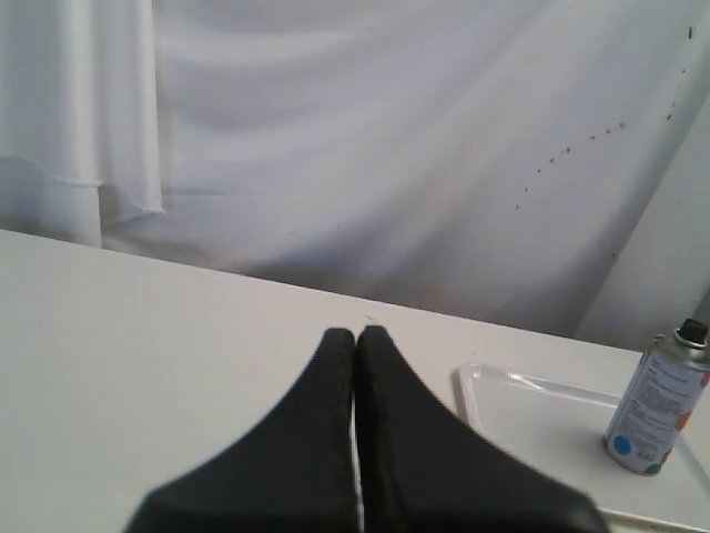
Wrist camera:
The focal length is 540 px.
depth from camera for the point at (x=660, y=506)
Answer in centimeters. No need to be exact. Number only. 53
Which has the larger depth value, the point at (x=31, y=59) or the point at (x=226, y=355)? point at (x=31, y=59)
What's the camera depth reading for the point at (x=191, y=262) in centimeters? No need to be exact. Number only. 91
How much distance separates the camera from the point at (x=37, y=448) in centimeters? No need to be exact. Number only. 44
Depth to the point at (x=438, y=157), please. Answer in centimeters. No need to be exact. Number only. 84
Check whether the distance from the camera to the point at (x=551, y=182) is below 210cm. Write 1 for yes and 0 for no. 1
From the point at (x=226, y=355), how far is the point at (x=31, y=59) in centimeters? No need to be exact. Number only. 48
